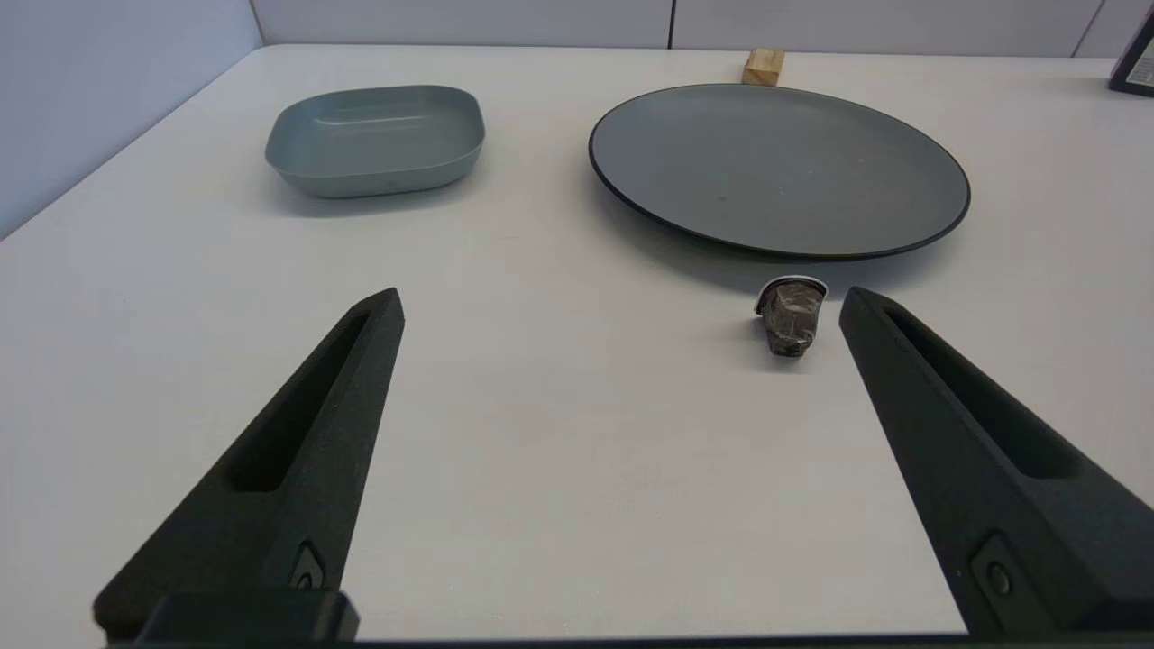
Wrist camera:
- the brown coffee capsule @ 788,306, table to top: 0.03 m
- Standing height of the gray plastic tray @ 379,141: 0.02 m
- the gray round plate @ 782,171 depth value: 0.37 m
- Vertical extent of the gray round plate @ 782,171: 0.02 m
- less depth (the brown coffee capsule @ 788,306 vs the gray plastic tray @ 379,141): the brown coffee capsule
